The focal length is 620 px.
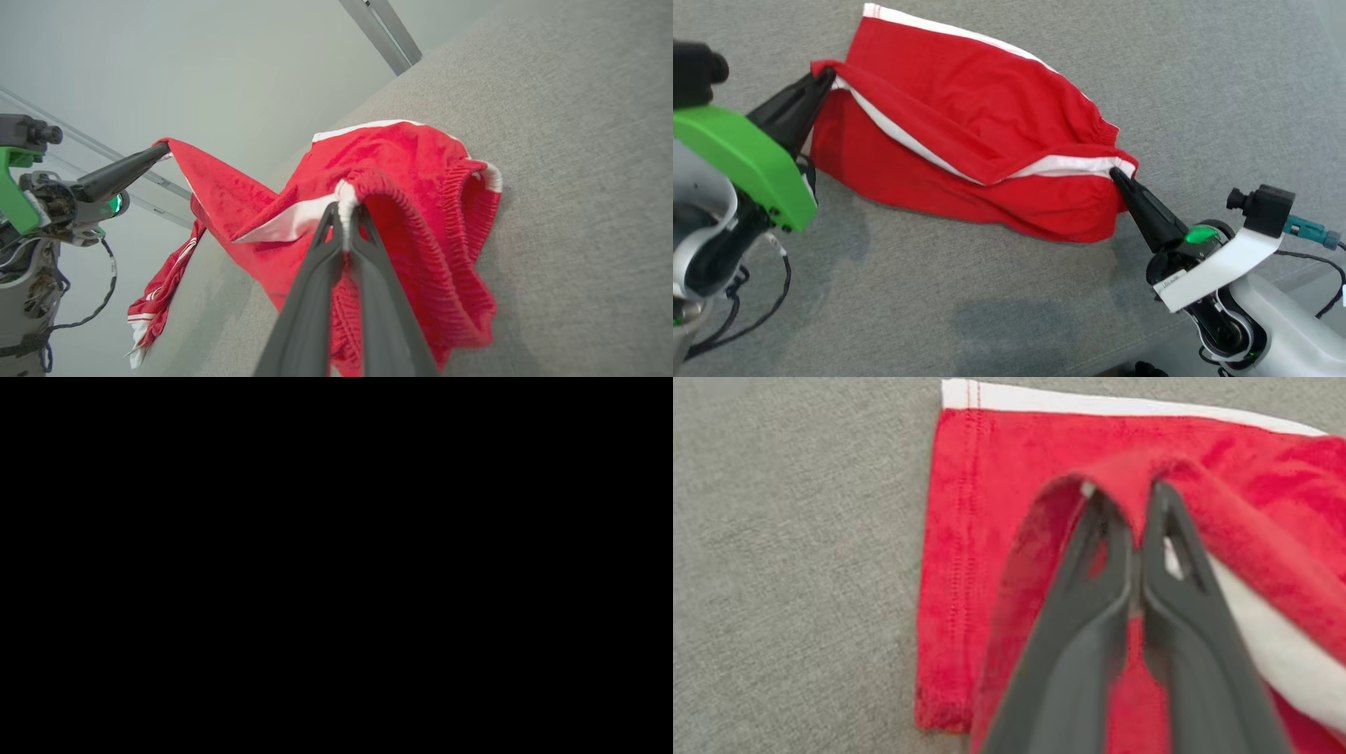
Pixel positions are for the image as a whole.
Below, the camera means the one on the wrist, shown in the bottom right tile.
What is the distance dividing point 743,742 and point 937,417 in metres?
0.146

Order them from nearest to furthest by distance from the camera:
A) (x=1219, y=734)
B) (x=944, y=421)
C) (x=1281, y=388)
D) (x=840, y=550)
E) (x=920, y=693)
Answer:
(x=1219, y=734), (x=920, y=693), (x=840, y=550), (x=944, y=421), (x=1281, y=388)

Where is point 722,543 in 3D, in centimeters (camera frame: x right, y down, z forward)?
(-10.6, -0.9, 24.7)

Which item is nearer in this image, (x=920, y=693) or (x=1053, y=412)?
(x=920, y=693)

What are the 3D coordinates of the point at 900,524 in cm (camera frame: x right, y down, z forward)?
(-4.3, -1.7, 25.5)

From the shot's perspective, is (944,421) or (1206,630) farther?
(944,421)

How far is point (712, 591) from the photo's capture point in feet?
0.784

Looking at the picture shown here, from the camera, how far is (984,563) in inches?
9.75

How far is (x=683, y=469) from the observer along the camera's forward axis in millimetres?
262

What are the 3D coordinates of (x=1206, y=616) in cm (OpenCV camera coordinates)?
(2.4, 0.6, 7.6)

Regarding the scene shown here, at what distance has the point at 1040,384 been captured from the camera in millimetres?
296

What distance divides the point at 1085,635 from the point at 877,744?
0.164m

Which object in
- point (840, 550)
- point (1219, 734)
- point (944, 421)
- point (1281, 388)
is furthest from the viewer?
point (1281, 388)

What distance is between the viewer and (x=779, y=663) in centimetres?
23.0

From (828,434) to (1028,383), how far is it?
3.72 inches

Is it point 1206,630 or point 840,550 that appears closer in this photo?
point 1206,630

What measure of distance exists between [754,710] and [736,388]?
147 mm

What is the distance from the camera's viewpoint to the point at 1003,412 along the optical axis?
0.279 m

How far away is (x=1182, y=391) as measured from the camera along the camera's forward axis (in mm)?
300

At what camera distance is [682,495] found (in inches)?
10.08

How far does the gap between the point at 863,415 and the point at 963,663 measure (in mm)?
124

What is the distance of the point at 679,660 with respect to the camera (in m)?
0.228
